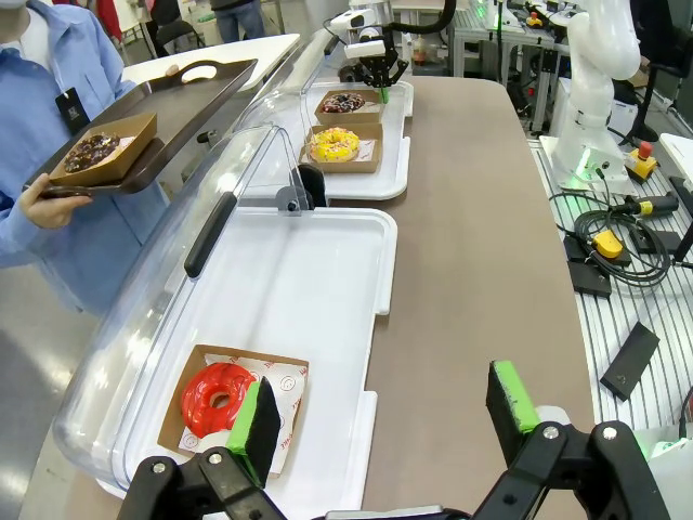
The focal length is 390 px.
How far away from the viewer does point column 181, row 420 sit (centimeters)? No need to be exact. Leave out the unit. 38
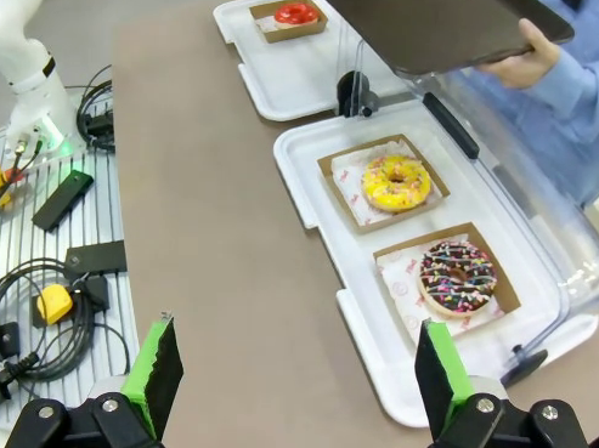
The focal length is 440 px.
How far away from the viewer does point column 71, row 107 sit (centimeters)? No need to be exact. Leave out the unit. 90
